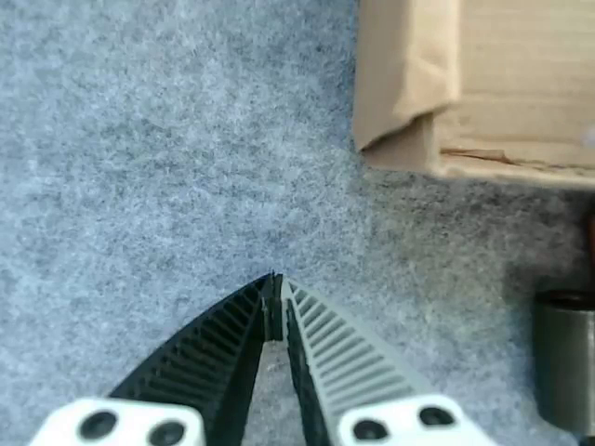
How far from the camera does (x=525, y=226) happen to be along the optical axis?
11.7 centimetres

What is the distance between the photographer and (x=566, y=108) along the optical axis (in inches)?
4.22

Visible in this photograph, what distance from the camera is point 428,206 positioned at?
117mm

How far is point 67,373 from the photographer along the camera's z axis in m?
0.124

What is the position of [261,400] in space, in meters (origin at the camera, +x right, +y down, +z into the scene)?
(-0.011, 0.053, 0.124)

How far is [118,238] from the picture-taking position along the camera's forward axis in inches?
4.70

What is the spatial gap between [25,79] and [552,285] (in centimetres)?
15.8

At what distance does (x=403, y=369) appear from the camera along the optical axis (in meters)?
0.083

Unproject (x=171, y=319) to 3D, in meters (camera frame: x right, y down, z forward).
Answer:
(-0.036, 0.028, 0.121)

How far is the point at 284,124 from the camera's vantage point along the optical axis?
0.379 ft

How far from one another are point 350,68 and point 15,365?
0.424 feet

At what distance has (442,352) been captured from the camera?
0.121 metres

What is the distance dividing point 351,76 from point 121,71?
6.3cm

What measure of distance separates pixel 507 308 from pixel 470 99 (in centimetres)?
5.9

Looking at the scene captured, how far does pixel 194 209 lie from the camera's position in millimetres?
118

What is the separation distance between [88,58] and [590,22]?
5.23 inches

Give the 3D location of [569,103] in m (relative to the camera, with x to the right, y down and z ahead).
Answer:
(0.069, -0.030, 0.107)

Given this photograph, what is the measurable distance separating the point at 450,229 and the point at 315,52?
61 millimetres
